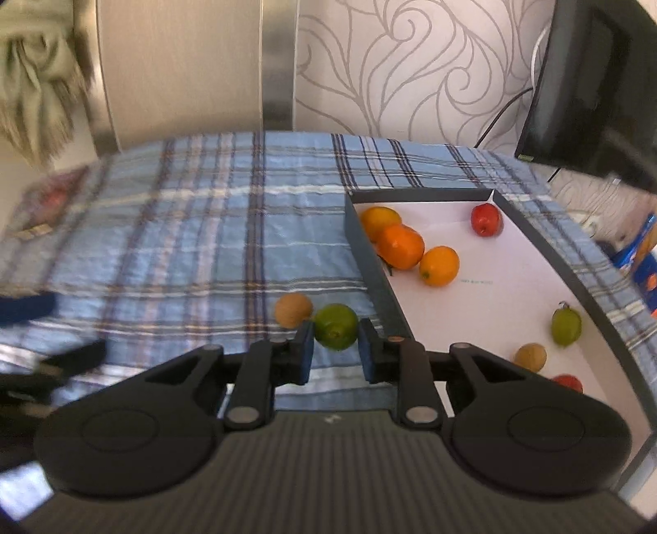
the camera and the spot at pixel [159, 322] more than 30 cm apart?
no
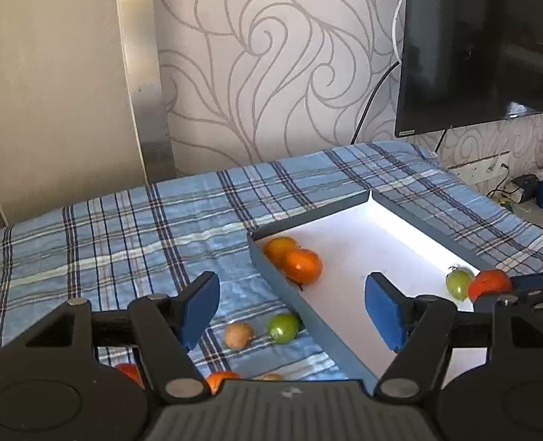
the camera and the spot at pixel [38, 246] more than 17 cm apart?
yes
